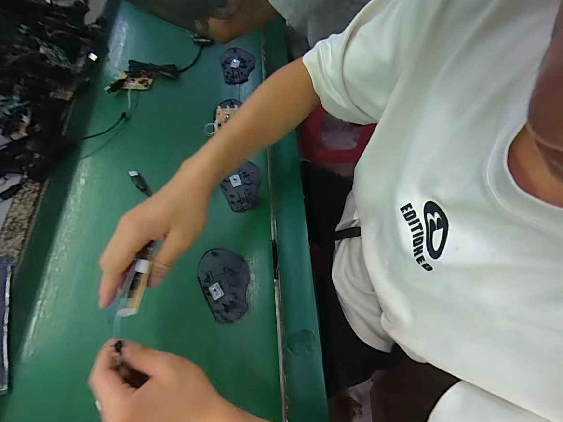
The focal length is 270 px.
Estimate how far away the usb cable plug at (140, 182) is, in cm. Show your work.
Opposite edges: (131, 170), (149, 196)
True span: about 5.6 cm
Apparent span = sqrt((149 - 131)^2 + (196 - 170)^2) = 32 px
Depth = focal length * true span / apparent span = 270 * 5.6 / 32 = 47.2 cm
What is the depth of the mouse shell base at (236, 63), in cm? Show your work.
Opposite edges: (236, 47), (236, 85)
True span: about 8.5 cm
Apparent span = 85 - 47 = 38 px
Depth = focal length * true span / apparent span = 270 * 8.5 / 38 = 60.4 cm
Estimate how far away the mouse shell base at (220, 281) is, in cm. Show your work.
Opposite edges: (223, 248), (223, 323)
True span: about 11.3 cm
Apparent span = 323 - 248 = 75 px
Depth = focal length * true span / apparent span = 270 * 11.3 / 75 = 40.7 cm
